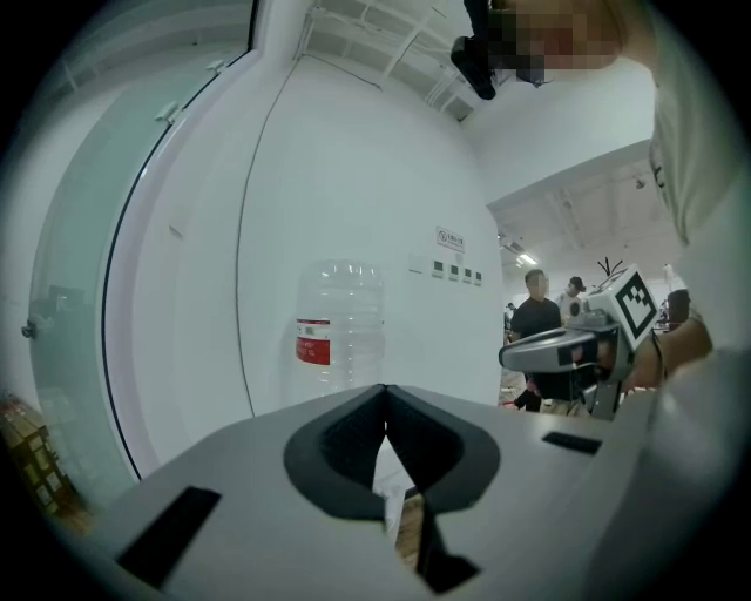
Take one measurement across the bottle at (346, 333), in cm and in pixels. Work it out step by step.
Actual span ≈ 22.2 cm
Edges: (295, 328), (383, 337)
Span in the image = √((383 - 295)² + (337 - 328)²) = 88 px
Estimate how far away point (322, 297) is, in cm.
39.9
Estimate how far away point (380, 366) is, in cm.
47.9
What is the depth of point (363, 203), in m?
0.760
